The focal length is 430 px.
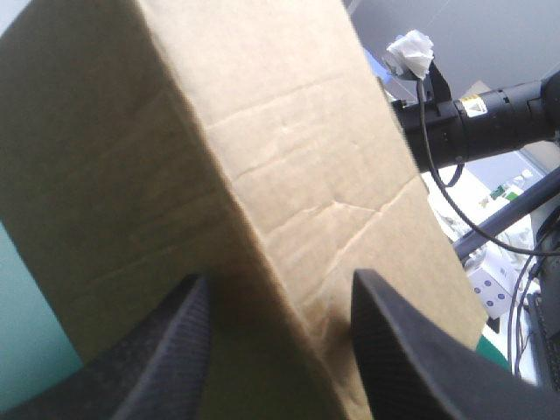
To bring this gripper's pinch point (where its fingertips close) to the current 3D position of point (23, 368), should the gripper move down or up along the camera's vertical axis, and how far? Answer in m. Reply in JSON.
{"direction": "down", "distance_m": 0.104}

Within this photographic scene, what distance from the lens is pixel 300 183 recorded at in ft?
0.45

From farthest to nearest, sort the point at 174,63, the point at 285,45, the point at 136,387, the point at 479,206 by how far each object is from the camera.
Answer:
the point at 479,206 > the point at 285,45 > the point at 174,63 > the point at 136,387

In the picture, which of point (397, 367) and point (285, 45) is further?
point (285, 45)

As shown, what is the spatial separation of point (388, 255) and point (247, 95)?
8.1cm

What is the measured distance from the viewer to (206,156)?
0.11 meters

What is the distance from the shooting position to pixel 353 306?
0.373 ft

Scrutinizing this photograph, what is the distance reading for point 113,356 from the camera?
0.08 m

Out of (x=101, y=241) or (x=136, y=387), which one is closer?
(x=136, y=387)

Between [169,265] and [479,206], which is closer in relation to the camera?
[169,265]

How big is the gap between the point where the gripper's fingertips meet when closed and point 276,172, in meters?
0.04

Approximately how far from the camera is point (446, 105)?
363 millimetres

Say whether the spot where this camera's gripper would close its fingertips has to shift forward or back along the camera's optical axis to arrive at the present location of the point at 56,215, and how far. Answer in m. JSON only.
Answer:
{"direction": "forward", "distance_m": 0.029}

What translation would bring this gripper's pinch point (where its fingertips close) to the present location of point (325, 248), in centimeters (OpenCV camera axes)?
(1.4, -1.3, 1.5)

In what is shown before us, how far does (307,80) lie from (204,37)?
0.05 m

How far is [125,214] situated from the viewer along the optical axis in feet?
0.43

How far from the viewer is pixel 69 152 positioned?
13.6cm

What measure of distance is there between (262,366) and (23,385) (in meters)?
0.29

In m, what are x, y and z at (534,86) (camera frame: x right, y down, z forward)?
(0.210, -0.084, 0.357)

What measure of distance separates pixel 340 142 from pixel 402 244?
0.05m

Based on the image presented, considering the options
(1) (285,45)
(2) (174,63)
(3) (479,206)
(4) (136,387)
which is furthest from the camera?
(3) (479,206)

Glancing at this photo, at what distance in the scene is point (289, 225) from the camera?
12.5 centimetres

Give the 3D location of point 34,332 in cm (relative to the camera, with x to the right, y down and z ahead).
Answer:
(-19.2, 11.5, 34.7)

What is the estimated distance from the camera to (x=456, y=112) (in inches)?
14.21

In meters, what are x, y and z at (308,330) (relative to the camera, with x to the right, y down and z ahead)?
(0.009, 0.038, 0.116)

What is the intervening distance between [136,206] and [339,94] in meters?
0.09

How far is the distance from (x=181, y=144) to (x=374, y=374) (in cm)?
7.3
